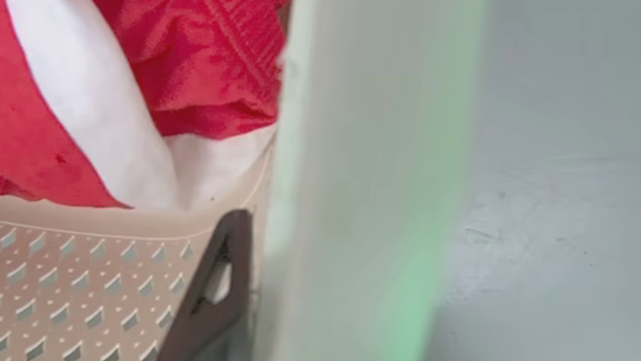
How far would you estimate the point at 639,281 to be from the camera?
0.808ft

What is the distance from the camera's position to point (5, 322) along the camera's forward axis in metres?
0.20

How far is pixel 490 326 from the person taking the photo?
10.77 inches

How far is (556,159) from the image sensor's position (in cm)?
23.1

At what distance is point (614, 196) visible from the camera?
233 mm

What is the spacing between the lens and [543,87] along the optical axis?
0.22 metres

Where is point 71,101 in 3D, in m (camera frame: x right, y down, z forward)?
(-0.066, -0.021, 0.150)

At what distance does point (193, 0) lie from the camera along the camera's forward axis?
166 millimetres

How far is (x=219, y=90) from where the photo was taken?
171mm

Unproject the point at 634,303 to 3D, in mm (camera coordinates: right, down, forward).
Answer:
(128, 50, 252)

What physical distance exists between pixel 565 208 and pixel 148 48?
16.7 cm

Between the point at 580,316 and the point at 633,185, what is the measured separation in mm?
63

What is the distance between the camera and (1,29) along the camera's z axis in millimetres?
142

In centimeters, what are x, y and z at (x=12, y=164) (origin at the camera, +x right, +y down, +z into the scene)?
(-9.0, -0.5, 16.6)
